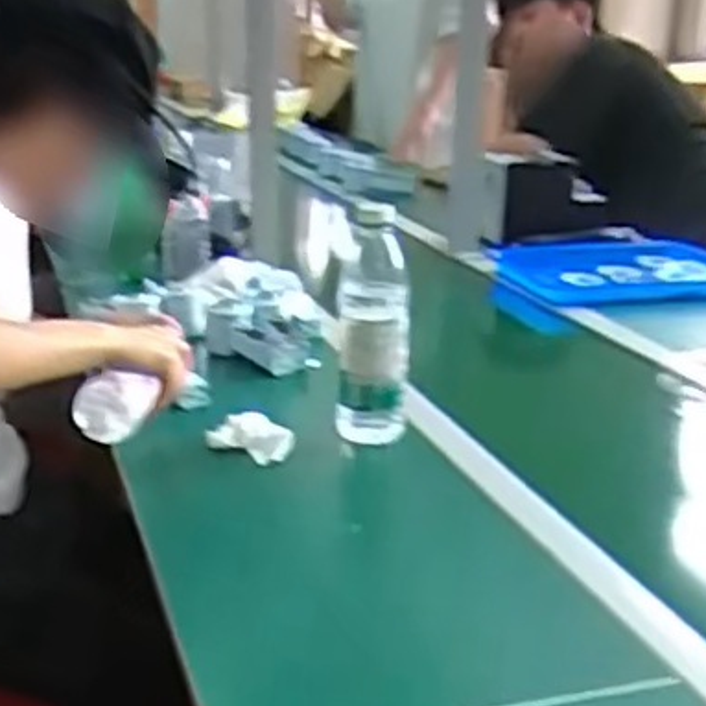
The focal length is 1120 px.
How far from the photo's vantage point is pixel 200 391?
1226mm

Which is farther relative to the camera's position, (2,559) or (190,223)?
(190,223)

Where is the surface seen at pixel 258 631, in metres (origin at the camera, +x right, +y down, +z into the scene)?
(-0.085, 0.253, 1.002)

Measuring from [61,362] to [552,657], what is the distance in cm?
49.3

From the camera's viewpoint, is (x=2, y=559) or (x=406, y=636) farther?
(x=2, y=559)

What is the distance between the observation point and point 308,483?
1079mm

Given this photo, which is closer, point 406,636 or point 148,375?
point 406,636

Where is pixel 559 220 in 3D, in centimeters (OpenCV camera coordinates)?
(38.5, -24.7, 218.2)

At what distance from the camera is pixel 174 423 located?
3.867 ft

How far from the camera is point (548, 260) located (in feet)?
6.388

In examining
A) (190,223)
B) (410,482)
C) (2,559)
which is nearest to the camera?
(410,482)

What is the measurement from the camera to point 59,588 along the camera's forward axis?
1151 mm

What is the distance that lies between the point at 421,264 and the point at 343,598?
4.044 feet

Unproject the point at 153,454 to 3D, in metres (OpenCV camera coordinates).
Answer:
(-0.198, 0.101, 1.102)

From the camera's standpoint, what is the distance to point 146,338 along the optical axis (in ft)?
3.660

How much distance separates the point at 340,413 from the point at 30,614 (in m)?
0.407

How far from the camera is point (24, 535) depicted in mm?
1214

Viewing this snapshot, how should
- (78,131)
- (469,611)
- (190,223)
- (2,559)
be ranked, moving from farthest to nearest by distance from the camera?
(190,223), (78,131), (2,559), (469,611)

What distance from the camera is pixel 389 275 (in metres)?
1.137

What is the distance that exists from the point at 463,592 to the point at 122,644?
16.11 inches

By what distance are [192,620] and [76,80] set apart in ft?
2.124

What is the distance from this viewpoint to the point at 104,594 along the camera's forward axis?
114.0cm

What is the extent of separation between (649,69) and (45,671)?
2150 mm
